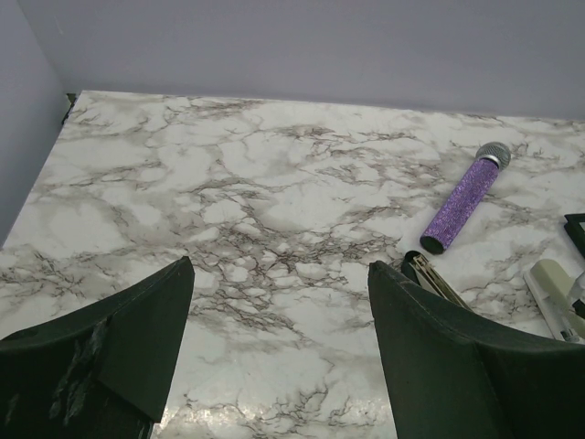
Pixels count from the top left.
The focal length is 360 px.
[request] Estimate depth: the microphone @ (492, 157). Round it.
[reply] The camera is 55 cm from the microphone @ (492, 157).
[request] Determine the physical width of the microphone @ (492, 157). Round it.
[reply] It measures about 4 cm.
